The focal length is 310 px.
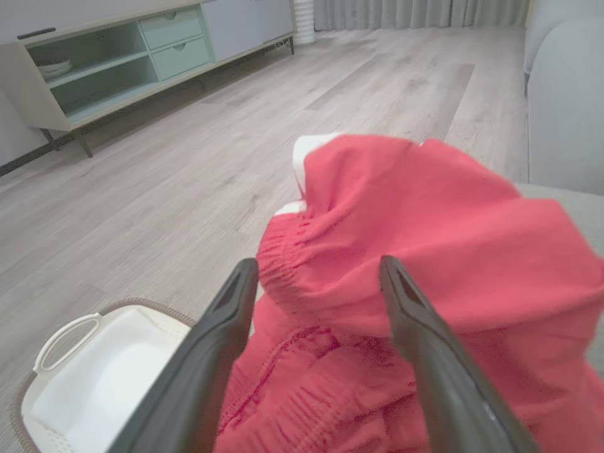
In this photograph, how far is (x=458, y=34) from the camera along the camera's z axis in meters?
2.64

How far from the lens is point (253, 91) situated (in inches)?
77.91

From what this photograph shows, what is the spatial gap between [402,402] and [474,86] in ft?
6.18

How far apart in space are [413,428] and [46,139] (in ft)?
6.98

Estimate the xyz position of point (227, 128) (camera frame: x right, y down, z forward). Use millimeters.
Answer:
(-361, -477, 1539)

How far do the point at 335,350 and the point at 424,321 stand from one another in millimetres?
47

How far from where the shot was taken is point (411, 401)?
10.1cm

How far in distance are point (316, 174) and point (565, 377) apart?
0.347ft

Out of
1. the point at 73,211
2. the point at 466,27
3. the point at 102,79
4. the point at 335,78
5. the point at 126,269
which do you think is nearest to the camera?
the point at 126,269

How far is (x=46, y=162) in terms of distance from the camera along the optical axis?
1.54 m

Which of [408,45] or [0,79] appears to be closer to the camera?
[0,79]

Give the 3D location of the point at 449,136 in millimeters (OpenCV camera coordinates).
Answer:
(570, -347, 1170)

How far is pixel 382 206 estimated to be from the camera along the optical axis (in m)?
0.11

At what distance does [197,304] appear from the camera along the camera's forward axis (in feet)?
2.35

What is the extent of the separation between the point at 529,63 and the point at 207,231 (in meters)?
1.51

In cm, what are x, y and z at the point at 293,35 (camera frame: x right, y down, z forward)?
(-7.0, -166.2, 272.6)

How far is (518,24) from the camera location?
266.5 cm

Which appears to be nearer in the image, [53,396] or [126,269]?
[53,396]

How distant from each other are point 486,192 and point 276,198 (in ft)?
2.95

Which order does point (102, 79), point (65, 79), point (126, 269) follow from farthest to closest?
1. point (102, 79)
2. point (65, 79)
3. point (126, 269)

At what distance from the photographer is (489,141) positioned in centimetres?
111.0

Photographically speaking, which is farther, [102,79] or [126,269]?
[102,79]

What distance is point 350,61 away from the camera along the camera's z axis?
7.415ft
